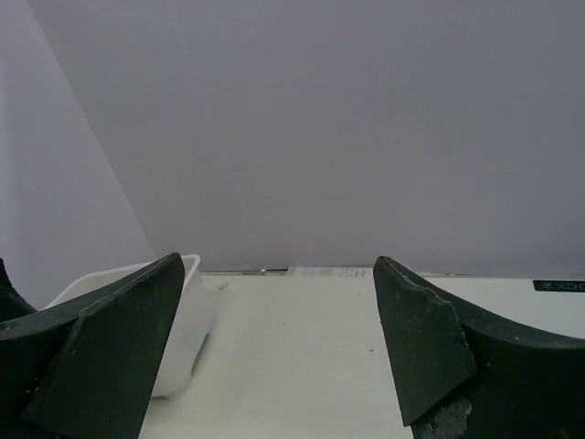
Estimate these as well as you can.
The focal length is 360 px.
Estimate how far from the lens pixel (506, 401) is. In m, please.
0.063 m.
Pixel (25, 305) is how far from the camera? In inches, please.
16.0 in.
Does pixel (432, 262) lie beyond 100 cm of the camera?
No.
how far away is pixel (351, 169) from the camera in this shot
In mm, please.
772 mm.
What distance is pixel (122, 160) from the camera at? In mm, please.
1008 mm.
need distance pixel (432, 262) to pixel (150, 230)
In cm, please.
82.8 cm.
